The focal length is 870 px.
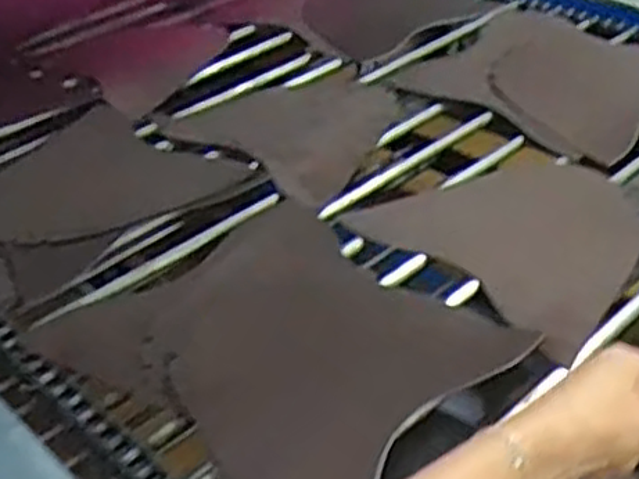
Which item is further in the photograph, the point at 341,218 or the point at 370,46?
the point at 370,46

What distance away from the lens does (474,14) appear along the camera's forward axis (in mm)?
1161

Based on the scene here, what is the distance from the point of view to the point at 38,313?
73.8cm

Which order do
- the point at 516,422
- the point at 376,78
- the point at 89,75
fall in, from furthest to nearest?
the point at 89,75, the point at 376,78, the point at 516,422

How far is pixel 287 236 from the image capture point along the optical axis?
78.4 cm

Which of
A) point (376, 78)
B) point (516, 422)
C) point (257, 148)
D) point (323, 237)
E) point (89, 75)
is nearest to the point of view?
point (516, 422)

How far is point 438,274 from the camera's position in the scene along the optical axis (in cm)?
73.9

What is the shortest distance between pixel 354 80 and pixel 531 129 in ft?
0.743

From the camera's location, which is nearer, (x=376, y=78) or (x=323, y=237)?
(x=323, y=237)

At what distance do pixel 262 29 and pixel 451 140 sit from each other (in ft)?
1.232

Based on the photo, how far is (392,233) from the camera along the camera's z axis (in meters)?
0.788

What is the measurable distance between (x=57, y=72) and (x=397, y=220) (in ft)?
1.842

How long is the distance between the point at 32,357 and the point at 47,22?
628mm

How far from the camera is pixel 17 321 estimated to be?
0.735 m

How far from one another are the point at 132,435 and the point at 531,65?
0.651m

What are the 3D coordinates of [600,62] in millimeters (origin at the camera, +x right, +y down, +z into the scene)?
(328, -206, 1010)

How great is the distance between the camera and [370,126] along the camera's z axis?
93.7cm

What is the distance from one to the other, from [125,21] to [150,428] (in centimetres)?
74.9

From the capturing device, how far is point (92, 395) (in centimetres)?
64.6

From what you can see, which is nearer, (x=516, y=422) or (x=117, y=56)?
(x=516, y=422)

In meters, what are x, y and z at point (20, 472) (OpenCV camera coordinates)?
(-0.198, 0.155, 0.586)

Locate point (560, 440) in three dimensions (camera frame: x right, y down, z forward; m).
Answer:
(0.117, 0.098, 0.419)

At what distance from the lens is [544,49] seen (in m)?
1.052
